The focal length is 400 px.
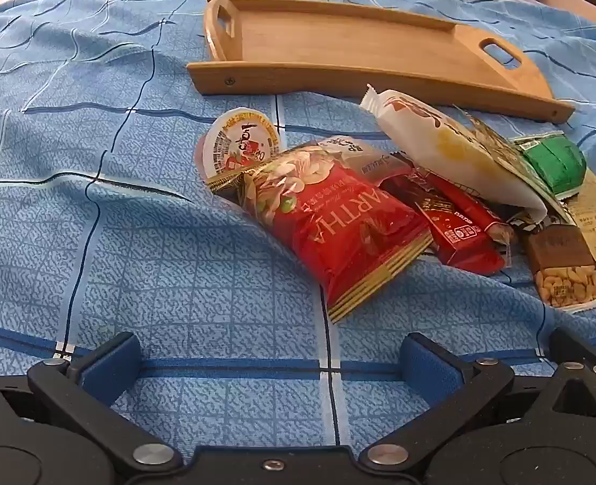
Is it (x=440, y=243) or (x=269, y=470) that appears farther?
(x=440, y=243)

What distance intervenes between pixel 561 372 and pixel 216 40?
0.319 m

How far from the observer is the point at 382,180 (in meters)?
0.198

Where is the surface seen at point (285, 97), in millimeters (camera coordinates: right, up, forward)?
(-9, 110, 290)

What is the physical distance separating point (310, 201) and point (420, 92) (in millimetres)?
206

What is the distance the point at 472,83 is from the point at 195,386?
0.317m

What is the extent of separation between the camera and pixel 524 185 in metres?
0.183

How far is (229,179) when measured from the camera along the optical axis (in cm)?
17.9

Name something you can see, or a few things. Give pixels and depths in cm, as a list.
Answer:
- empty wooden tray (361, 49): 37.8 cm
- red nut bag (340, 226): 15.1 cm
- round jelly cup (241, 145): 19.2 cm
- blue checked bedspread (8, 226): 17.0 cm
- green packet (554, 161): 23.0 cm
- white packet (452, 151): 18.6 cm

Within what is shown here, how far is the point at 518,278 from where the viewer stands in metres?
0.182

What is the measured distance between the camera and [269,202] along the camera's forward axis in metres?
0.166

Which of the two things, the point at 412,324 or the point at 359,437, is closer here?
the point at 359,437

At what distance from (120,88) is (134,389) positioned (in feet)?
0.826

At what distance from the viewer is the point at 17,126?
0.719ft

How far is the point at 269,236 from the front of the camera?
0.178m

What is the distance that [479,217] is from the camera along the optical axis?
0.188 meters

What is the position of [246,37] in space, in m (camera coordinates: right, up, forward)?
(-0.050, 0.210, 0.371)

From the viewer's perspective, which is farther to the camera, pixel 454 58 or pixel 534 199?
pixel 454 58
